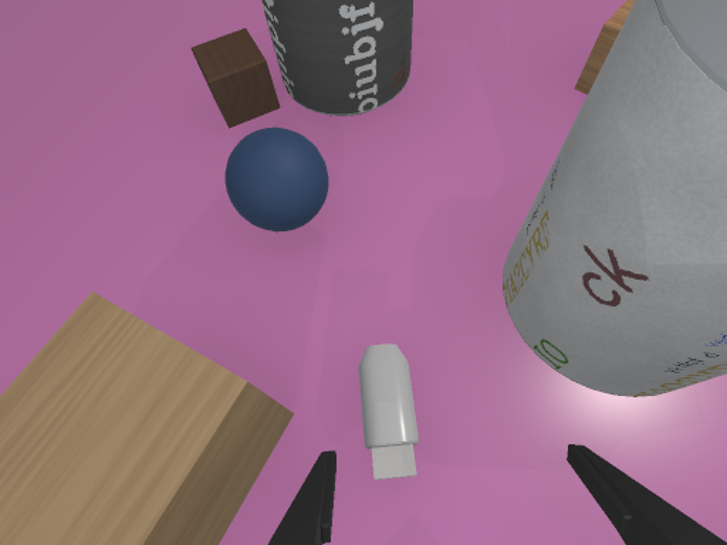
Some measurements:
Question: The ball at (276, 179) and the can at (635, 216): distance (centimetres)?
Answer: 10.7 cm

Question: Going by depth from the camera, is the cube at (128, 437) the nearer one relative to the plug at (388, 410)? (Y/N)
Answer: Y

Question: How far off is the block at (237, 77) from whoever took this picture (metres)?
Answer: 0.185 m

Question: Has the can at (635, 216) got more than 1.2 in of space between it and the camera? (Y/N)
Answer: Y

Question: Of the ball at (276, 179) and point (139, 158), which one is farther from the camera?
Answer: Point (139, 158)

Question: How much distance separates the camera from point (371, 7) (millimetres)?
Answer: 157 mm

